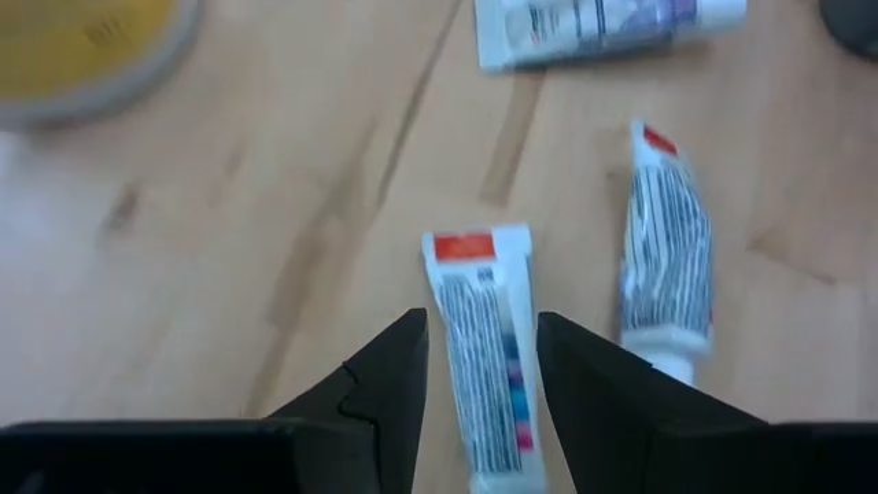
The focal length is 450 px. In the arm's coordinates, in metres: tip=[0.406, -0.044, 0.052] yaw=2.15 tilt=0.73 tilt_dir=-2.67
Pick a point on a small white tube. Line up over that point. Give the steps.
Small white tube: pixel (476, 261)
Spot straight below the gripper: (467, 347)
Offset right in the image ≈ 0.004 m
Offset up in the image ≈ 0.027 m
Image right, in the arm's axes = (cos(yaw), sin(yaw)) = (cos(2.15), sin(2.15)) = (-0.547, 0.837)
Image up, in the arm's axes = (-sin(yaw), cos(yaw)) = (-0.837, -0.547)
Move = offset right × image right + offset up × image up = 0.004 × (-0.547, 0.837) + 0.027 × (-0.837, -0.547) = (-0.025, -0.011) m
Goal = tip + move = (0.406, -0.044) + (-0.025, -0.011) = (0.381, -0.055) m
Length of the move = √((-0.025)² + (-0.011)²) = 0.027 m
Already lined up (within 0.02 m)? 0.027 ≥ 0.02, so no
